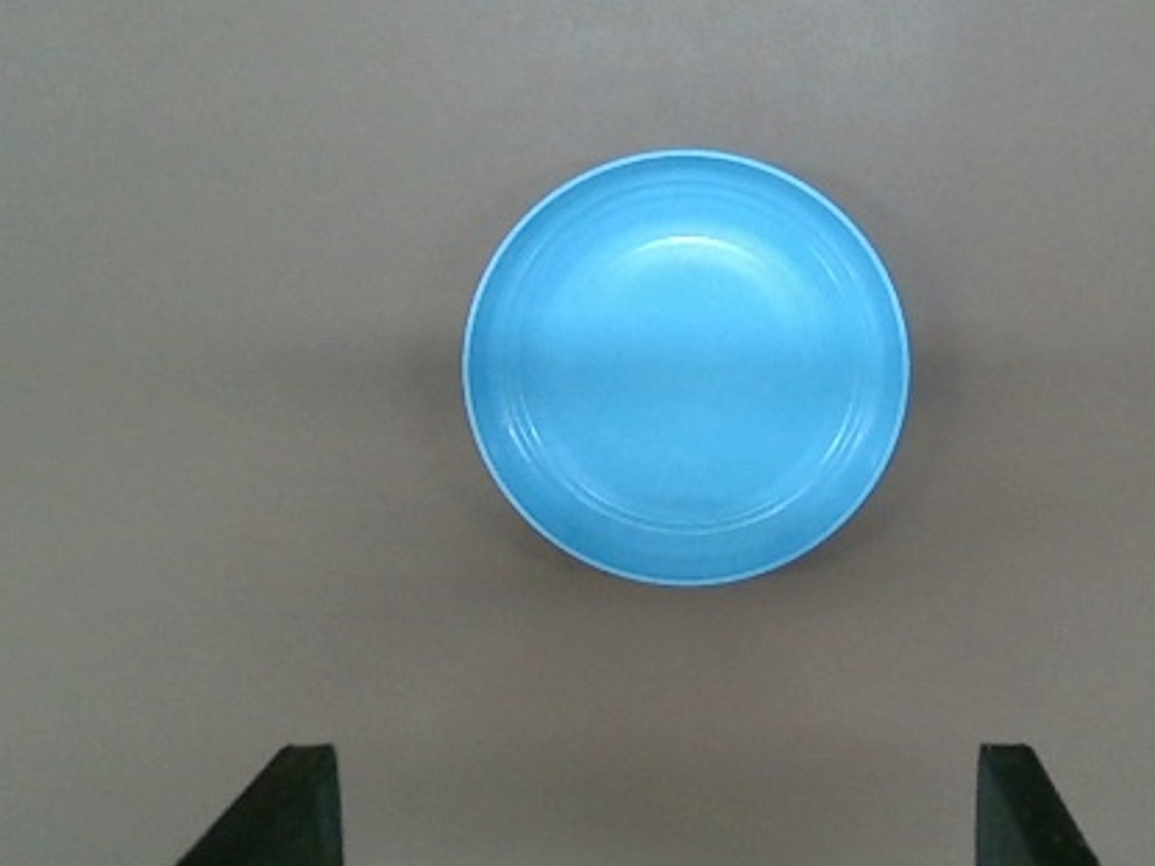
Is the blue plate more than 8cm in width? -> yep
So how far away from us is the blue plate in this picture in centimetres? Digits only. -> 49.7
